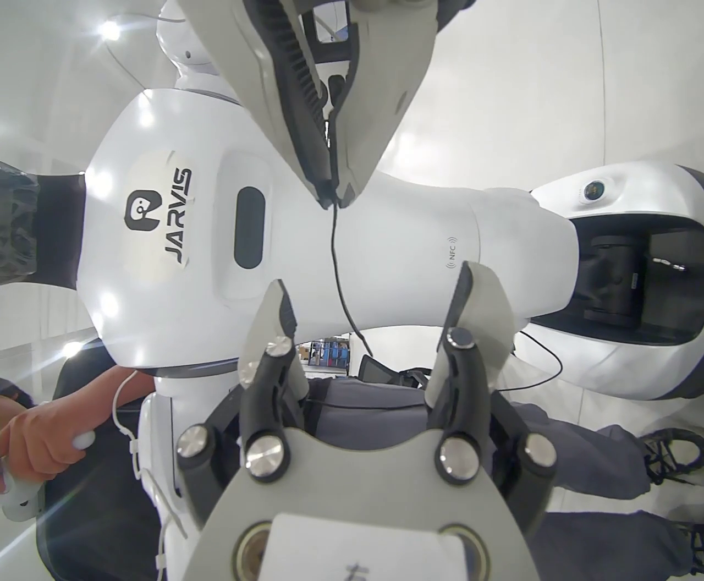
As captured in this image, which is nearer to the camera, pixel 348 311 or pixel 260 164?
pixel 260 164

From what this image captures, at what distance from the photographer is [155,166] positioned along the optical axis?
0.192 meters

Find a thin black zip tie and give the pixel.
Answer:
(334, 258)

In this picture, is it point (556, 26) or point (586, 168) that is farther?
point (556, 26)

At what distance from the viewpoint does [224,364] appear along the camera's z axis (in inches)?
10.25

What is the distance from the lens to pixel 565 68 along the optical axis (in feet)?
3.700

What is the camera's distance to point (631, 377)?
568 millimetres

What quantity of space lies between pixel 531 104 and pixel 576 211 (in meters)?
1.017

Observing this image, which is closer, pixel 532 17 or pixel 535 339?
pixel 535 339

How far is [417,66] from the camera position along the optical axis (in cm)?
6.6

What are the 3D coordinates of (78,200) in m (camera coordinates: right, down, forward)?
(-0.247, -0.065, 0.208)

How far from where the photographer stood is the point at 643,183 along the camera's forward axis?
0.538m

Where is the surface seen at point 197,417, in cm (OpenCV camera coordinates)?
(-18.0, 15.8, 27.5)

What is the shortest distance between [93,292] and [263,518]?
28.3cm

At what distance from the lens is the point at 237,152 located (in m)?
0.214

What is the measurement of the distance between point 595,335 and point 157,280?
88.3cm

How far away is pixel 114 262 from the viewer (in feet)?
0.652

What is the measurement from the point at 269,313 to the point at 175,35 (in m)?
0.314
